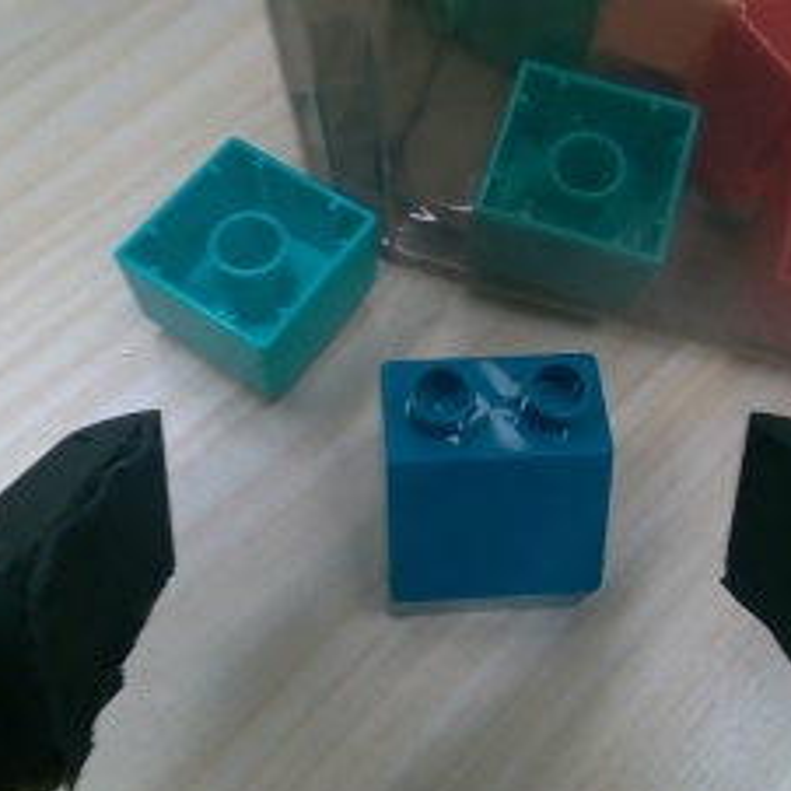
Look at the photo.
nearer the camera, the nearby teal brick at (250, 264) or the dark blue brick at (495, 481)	The dark blue brick.
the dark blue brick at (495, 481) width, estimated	0.031m.
